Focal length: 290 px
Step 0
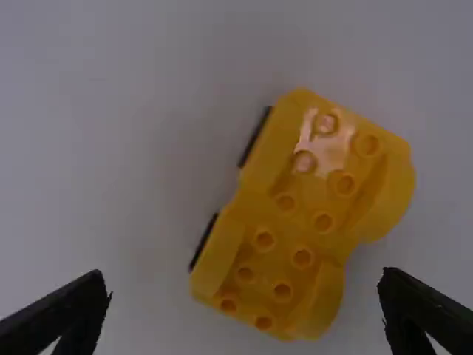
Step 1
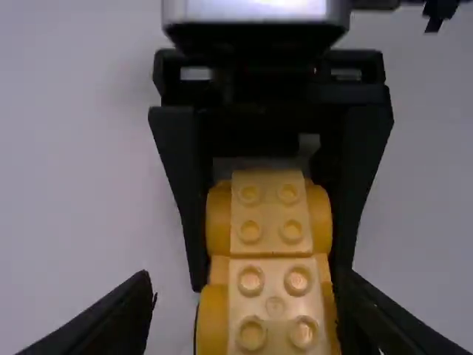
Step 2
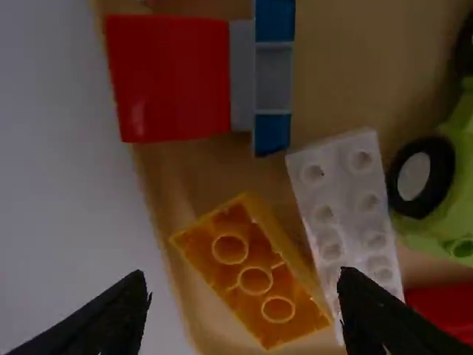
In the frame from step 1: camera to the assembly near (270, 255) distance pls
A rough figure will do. 4 inches
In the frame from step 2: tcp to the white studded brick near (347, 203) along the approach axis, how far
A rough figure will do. 1 inch
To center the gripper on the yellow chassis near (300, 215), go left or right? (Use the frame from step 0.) Right
